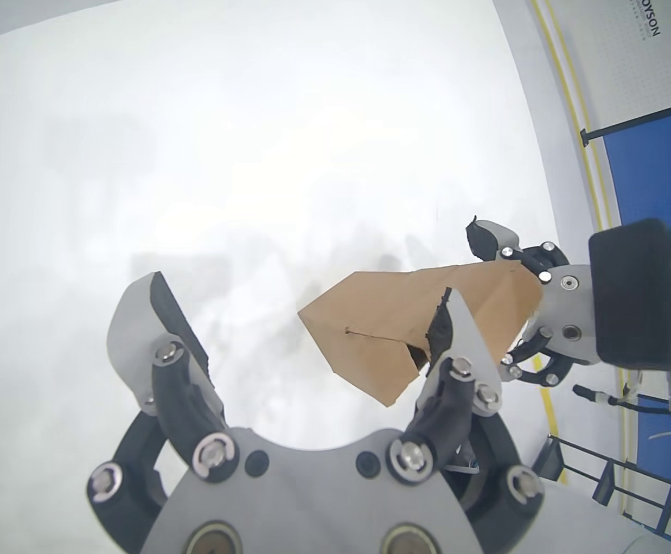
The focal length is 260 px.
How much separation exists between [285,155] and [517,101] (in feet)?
1.56

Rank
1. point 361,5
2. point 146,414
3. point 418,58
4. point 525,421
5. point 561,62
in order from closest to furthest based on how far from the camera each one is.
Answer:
point 146,414, point 361,5, point 418,58, point 525,421, point 561,62

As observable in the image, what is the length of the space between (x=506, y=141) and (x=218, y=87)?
0.46 meters

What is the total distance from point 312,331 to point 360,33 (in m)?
0.32

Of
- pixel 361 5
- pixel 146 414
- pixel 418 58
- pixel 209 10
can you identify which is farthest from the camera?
pixel 418 58

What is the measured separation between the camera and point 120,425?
0.549 feet

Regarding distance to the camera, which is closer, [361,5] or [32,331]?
[32,331]

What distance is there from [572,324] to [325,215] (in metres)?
0.21

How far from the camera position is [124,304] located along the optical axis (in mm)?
83

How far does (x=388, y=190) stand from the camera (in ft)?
0.98

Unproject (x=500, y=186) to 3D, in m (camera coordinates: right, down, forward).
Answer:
(0.267, -0.147, 0.432)

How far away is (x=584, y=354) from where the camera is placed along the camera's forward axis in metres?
0.18

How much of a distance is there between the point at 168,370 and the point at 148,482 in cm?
3.1

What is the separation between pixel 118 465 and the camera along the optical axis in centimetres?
5.9

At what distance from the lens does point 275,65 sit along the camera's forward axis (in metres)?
0.22

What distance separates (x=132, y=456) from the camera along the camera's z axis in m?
0.07

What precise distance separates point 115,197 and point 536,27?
3.17 meters

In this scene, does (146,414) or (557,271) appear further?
(557,271)

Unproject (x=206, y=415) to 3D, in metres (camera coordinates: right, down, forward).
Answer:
(-0.035, 0.038, 0.067)

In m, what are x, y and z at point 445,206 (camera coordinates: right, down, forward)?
(0.147, -0.094, 0.357)

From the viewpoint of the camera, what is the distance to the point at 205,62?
0.19 m

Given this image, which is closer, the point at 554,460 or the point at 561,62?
the point at 554,460

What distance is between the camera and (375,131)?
0.941 ft
